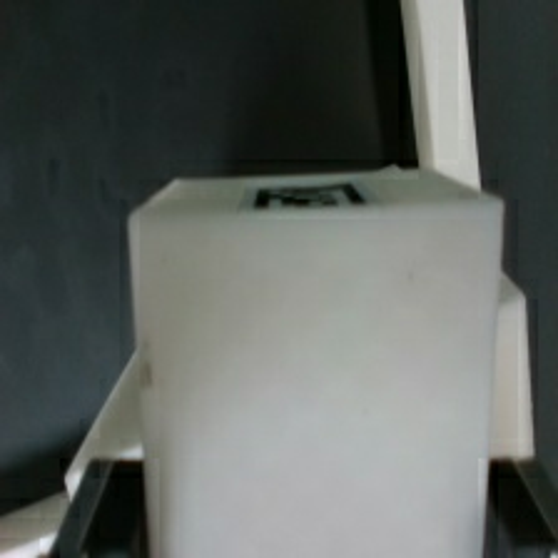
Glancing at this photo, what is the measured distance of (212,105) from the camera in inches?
8.70

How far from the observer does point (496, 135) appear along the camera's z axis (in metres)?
0.219

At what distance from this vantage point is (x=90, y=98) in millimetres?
223

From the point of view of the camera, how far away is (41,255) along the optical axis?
23.8 cm

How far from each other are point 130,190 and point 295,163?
0.096 m

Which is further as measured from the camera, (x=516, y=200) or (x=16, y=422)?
(x=16, y=422)

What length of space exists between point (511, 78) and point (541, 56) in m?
0.017

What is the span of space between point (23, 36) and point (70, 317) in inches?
3.70

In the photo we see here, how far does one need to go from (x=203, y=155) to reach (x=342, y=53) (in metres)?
0.084

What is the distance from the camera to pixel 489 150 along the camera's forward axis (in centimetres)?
22.0

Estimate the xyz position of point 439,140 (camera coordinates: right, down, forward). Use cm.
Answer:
(7.6, -3.6, 19.1)

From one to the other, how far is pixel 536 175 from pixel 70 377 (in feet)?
0.935

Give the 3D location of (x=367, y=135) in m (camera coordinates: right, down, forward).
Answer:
(0.047, -0.044, 0.220)

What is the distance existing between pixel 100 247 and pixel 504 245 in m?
0.236

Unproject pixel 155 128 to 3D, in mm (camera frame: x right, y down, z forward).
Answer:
(-72, -47, 224)

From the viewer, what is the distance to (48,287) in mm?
241

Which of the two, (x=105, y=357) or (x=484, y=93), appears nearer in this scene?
(x=484, y=93)

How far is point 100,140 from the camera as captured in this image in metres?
0.226

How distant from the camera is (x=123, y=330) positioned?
9.57 inches

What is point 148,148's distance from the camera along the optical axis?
22.6 cm

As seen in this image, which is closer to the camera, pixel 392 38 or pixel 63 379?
pixel 392 38
